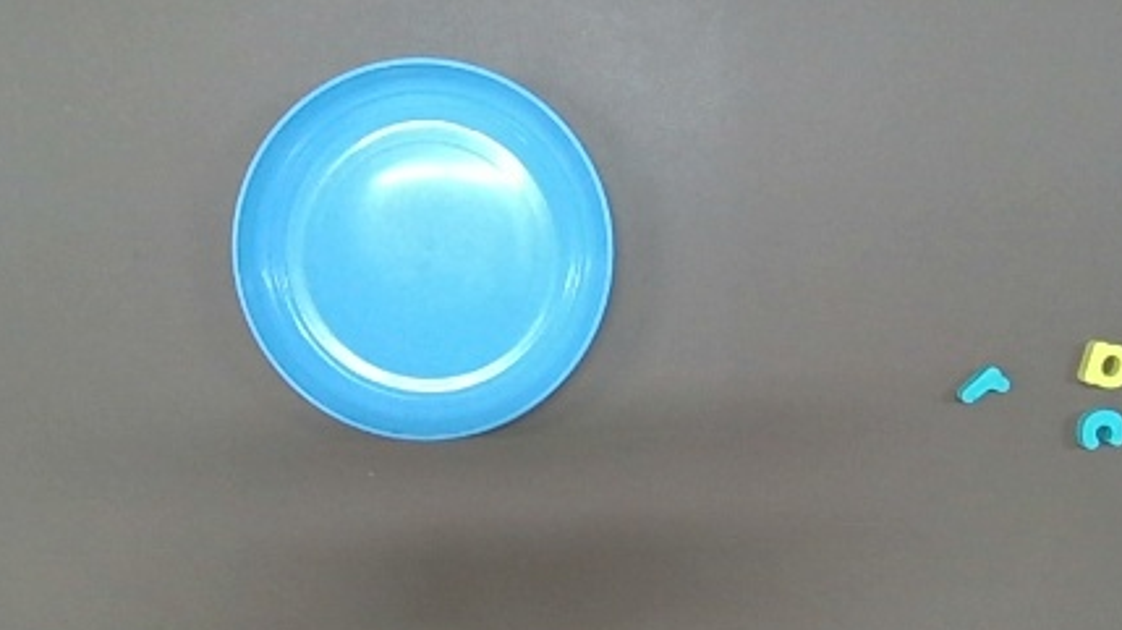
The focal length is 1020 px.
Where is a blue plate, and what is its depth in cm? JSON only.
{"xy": [425, 244], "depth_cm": 54.4}
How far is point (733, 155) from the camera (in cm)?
54.5
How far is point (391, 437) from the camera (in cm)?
54.0
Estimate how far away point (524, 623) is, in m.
0.575
